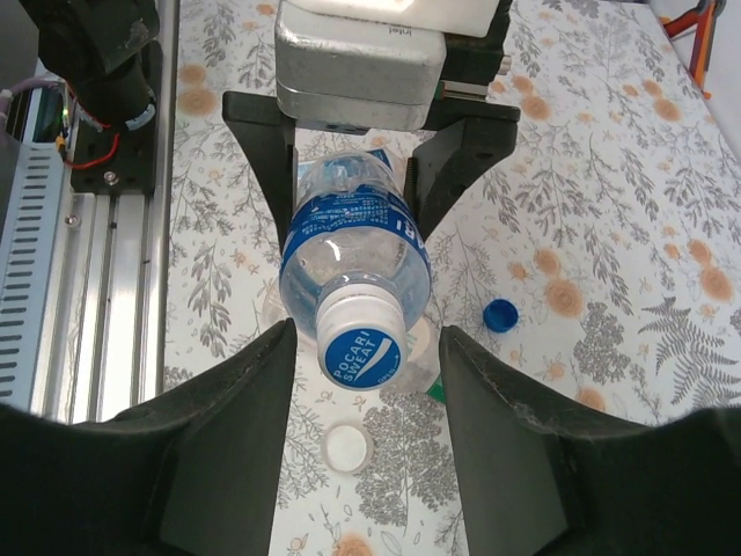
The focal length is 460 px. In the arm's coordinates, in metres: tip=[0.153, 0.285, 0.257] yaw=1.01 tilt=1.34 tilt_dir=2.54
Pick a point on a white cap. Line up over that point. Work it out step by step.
White cap: pixel (347, 446)
Going straight down, the gripper lands at: (367, 334)
Error right in the image ≈ 0.027 m (measured in the arm's xy plane; from this camera angle, the point appears left of the landing spot)
Error up in the image ≈ -0.007 m
Image right, in the arm's axes = (cos(yaw), sin(yaw)) = (cos(1.01), sin(1.01)) = (0.532, 0.847)
Image up, in the arm's axes = (-sin(yaw), cos(yaw)) = (-0.847, 0.532)
Move = error right × image right + error up × image up = 0.027 × (0.532, 0.847) + (-0.007) × (-0.847, 0.532) = (0.020, 0.019) m
Goal = tip + move = (0.153, 0.285) + (0.020, 0.019) = (0.173, 0.304) m
Distance to move = √(0.020² + 0.019²) = 0.028 m
Lined up already (within 0.02 m)? 0.028 ≥ 0.02, so no
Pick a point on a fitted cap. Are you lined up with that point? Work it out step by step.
Fitted cap: pixel (361, 353)
Going straight down, the gripper lands at: (367, 334)
Error right in the image ≈ -0.002 m
Error up in the image ≈ -0.008 m
Image right, in the arm's axes = (cos(yaw), sin(yaw)) = (cos(1.01), sin(1.01)) = (0.532, 0.847)
Image up, in the arm's axes = (-sin(yaw), cos(yaw)) = (-0.847, 0.532)
Move = error right × image right + error up × image up = -0.002 × (0.532, 0.847) + (-0.008) × (-0.847, 0.532) = (0.006, -0.006) m
Goal = tip + move = (0.153, 0.285) + (0.006, -0.006) = (0.159, 0.279) m
Distance to move = √(0.006² + (-0.006)²) = 0.008 m
Lined up (within 0.02 m)? 0.008 < 0.02, so yes
